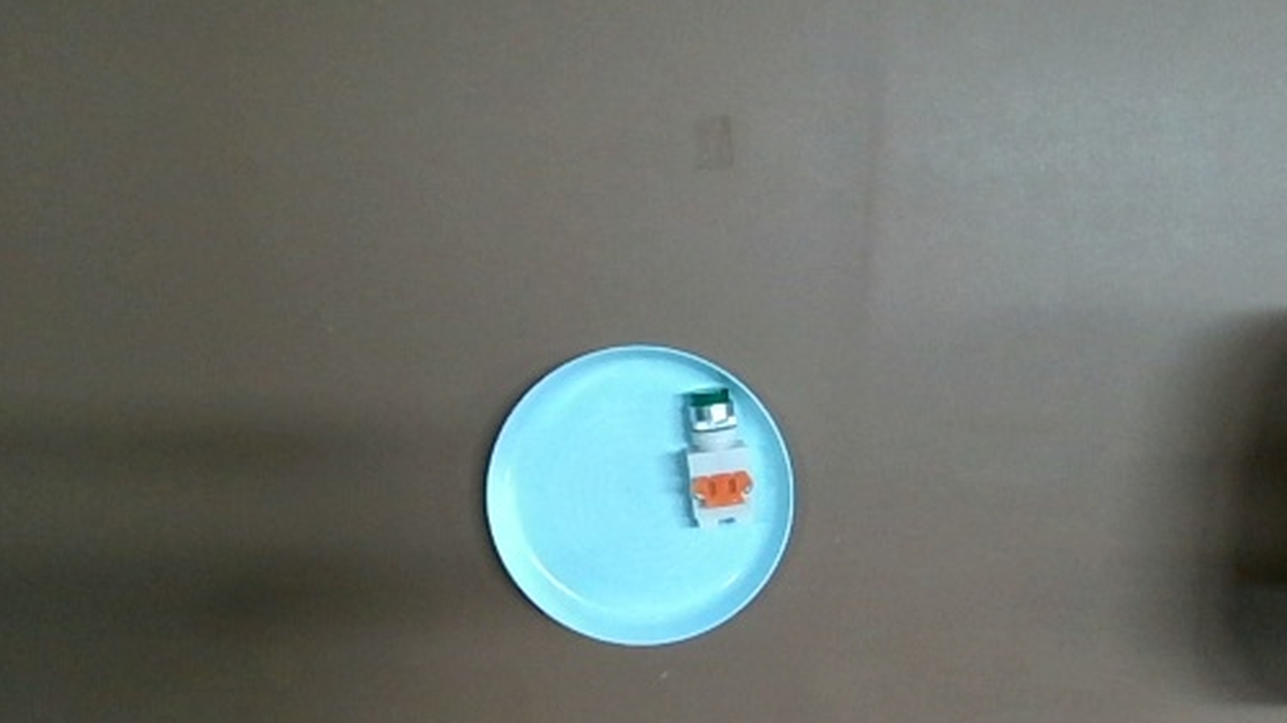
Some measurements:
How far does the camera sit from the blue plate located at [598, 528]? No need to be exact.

It's 24 in away.

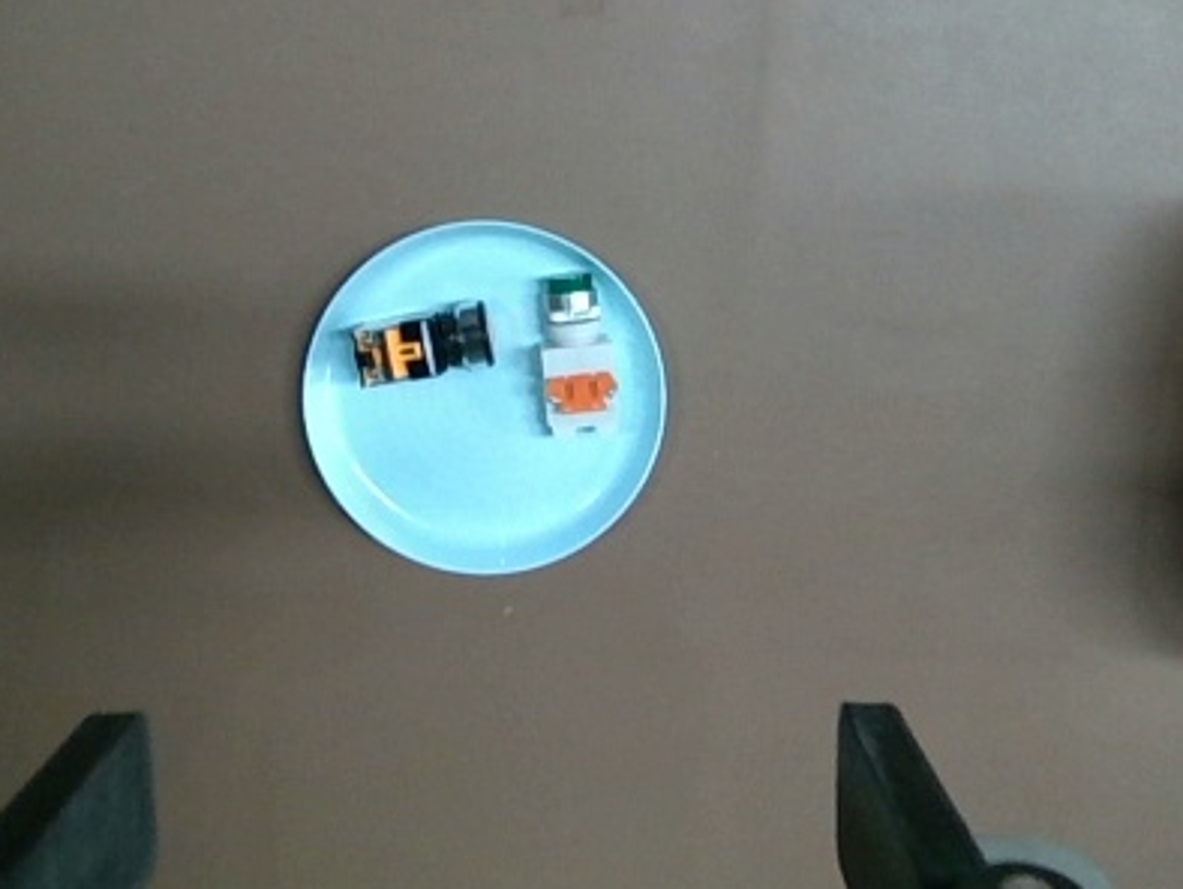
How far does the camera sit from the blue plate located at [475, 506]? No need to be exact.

It's 24 in away.

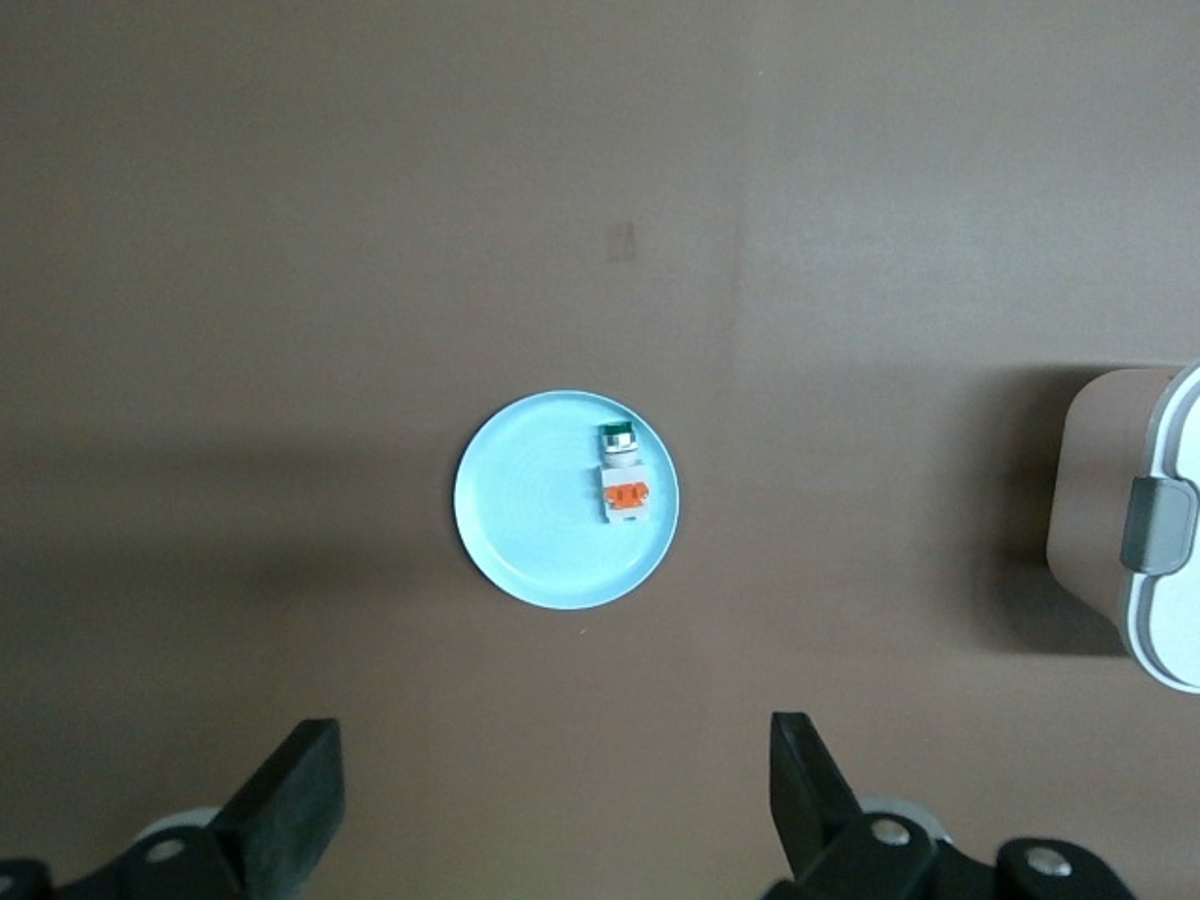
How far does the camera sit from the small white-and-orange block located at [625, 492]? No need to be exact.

It's 23 in away.

